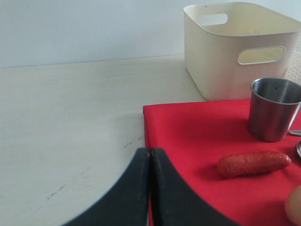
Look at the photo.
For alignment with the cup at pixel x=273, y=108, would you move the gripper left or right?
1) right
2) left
1

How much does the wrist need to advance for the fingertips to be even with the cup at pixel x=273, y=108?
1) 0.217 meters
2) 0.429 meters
1

